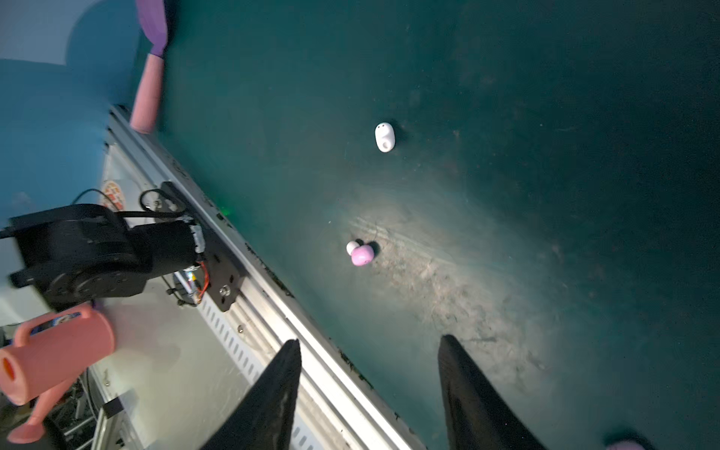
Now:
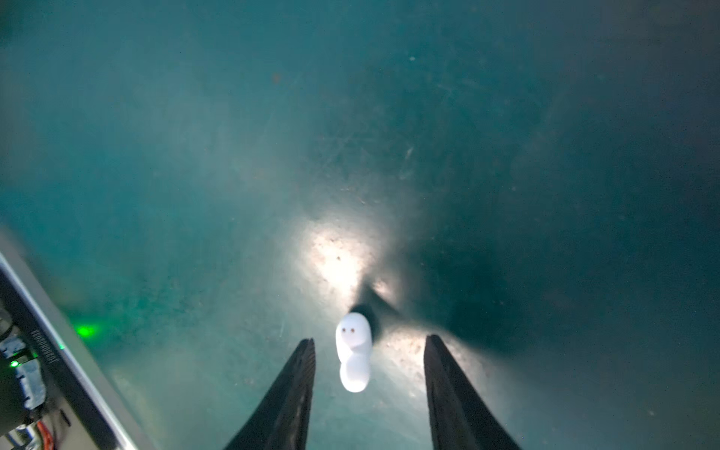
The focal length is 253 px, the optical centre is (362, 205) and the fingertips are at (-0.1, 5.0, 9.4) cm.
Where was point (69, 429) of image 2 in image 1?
[218, 265]
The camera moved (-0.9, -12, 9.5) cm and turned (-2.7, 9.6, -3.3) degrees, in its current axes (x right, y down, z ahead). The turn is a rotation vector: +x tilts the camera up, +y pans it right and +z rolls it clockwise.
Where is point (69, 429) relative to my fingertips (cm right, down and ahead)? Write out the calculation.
Match in image 1: (218, 265)
Lens distortion: small
With the camera's turn undone = (218, 265) rotated by (2.7, -9.6, 3.3) degrees = (154, 248)
Shift in y = 248 - 429 = -181 px
Pixels from centre = 248 - 205 = 43 px
Depth = (focal length × move down - pixels from centre × move ahead) / shift = (253 × (-12) - 43 × 9.5) / (-181) = (-3036 - 408.5) / (-181) = -3444.5 / (-181) = 19.0 cm
Right of the camera ≈ -21.9 cm
Down from the camera ≈ 15.7 cm
Offset = (right, down, depth) - fingertips = (-21.9, 15.7, 19.0) - (-0.1, 5.0, 9.4) = (-21.8, 10.7, 9.6) cm
Between the fingers? no
